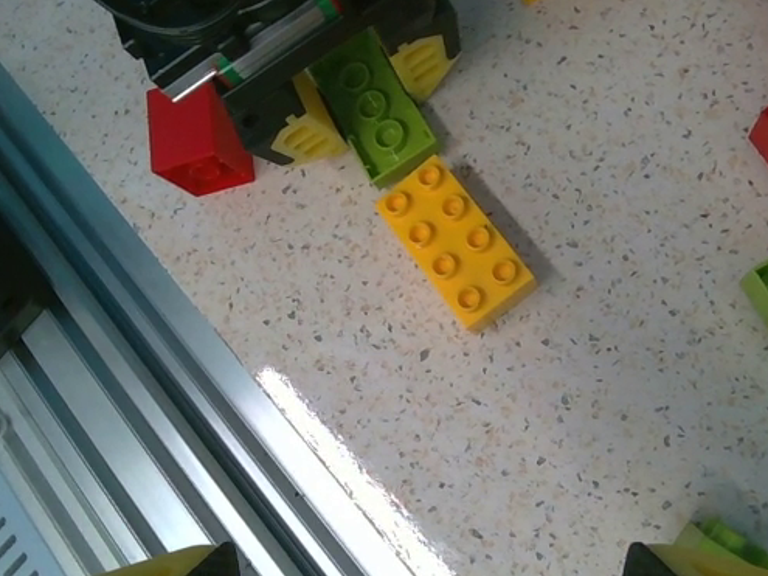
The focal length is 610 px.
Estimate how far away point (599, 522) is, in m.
0.222
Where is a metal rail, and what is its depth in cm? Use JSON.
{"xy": [157, 421], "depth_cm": 28.1}
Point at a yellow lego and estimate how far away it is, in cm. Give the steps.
Position in the image: (458, 239)
Opposite edges: (404, 179), (505, 309)
Apparent size = √((505 - 404)² + (309 - 179)²) = 165 px
True size ≈ 6.5 cm
Distance = focal length × true size / apparent size = 610 × 6.5 / 165 = 24.0 cm
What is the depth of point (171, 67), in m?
0.172
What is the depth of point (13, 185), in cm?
32.6
